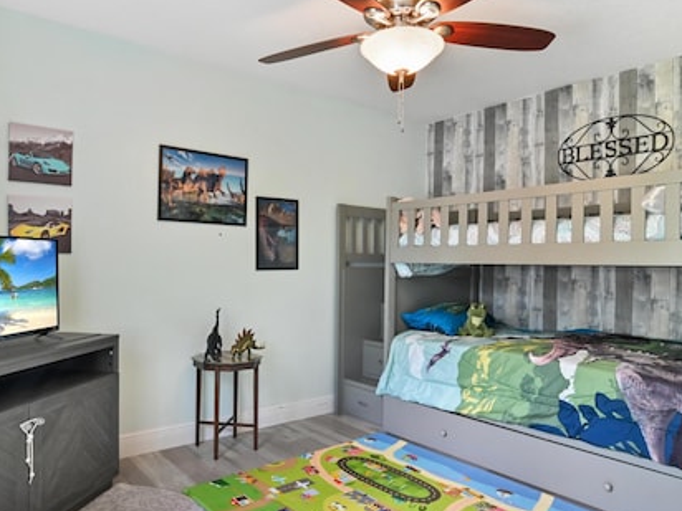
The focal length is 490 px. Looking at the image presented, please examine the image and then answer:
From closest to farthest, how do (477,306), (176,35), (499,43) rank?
(499,43) → (176,35) → (477,306)

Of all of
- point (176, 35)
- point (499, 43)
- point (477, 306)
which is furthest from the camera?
point (477, 306)

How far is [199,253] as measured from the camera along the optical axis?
10.6ft

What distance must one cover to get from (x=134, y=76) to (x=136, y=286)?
129 centimetres

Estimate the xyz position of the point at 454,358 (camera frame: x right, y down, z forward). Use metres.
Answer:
(0.68, 0.63, 3.04)

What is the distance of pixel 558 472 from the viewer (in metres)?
2.59

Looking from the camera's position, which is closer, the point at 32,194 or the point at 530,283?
the point at 32,194

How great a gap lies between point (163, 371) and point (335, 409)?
1.48 meters

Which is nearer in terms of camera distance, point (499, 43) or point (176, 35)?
point (499, 43)

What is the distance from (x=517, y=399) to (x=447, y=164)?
244cm

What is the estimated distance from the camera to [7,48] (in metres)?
2.52

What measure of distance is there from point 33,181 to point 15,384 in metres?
1.08

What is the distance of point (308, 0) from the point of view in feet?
8.04

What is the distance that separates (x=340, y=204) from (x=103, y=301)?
196 centimetres

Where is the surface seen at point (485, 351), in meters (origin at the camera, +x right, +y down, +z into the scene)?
(0.83, 0.56, 2.91)

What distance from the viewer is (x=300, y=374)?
3.77 metres

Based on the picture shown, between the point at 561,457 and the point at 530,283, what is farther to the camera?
the point at 530,283

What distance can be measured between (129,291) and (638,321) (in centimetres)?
332

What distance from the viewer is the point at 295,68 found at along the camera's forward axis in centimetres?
335

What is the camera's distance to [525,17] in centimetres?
267

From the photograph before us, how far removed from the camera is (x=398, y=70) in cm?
202

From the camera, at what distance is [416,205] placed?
3.48m

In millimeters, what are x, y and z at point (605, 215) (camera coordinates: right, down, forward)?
(1322, -199, 2574)
